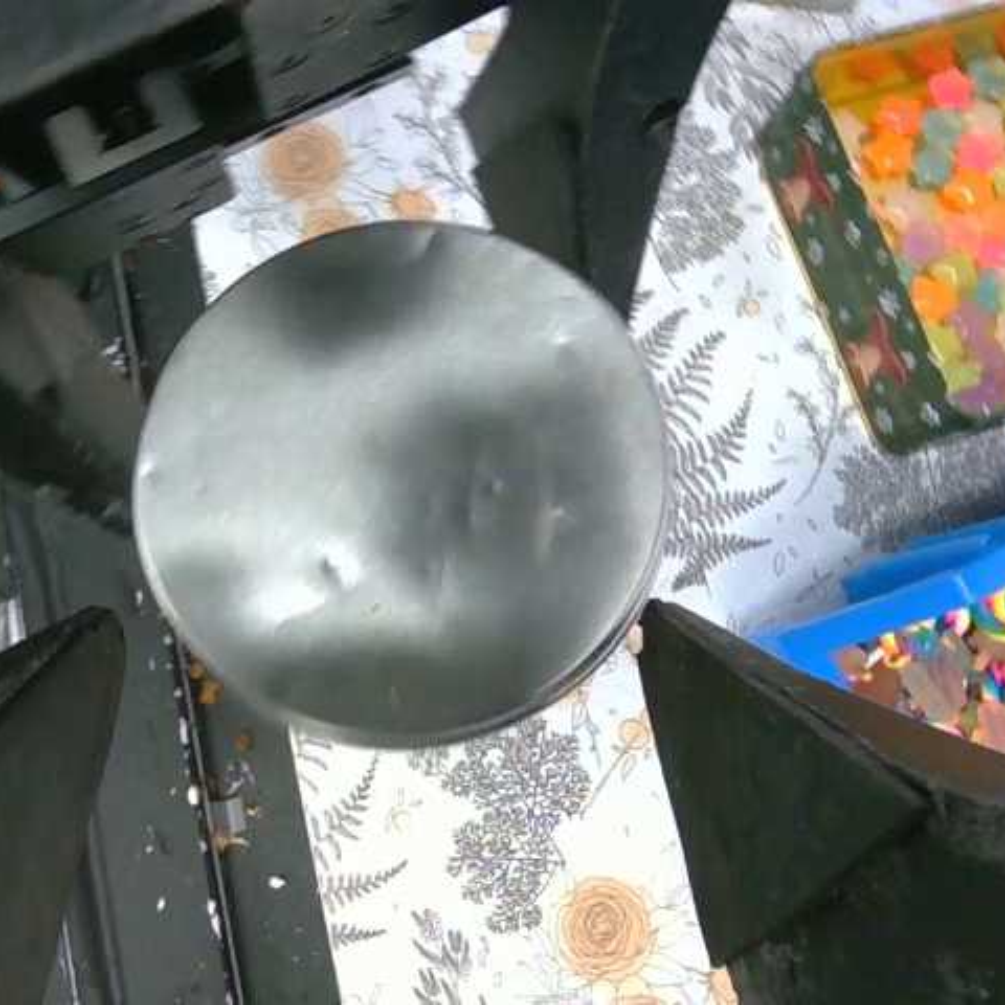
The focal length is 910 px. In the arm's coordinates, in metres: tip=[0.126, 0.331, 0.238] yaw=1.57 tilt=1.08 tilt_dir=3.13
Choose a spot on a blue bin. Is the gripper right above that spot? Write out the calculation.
Blue bin: pixel (993, 545)
Spot straight below the gripper: (378, 624)
Gap right in the picture ≈ 0.196 m
Gap up in the picture ≈ 0.035 m
Picture right, in the arm's axes = (cos(yaw), sin(yaw)) = (cos(1.57), sin(1.57)) = (0.001, 1.000)
Picture up, in the arm's axes = (-sin(yaw), cos(yaw)) = (-1.000, 0.001)
Move = gap right × picture right + gap up × picture up = 0.196 × (0.001, 1.000) + 0.035 × (-1.000, 0.001) = (-0.035, 0.196) m
Goal = tip + move = (0.126, 0.331) + (-0.035, 0.196) = (0.091, 0.527) m
Distance to move = √((-0.035)² + 0.196²) = 0.199 m
Lined up (within 0.02 m)? 0.199 ≥ 0.02, so no
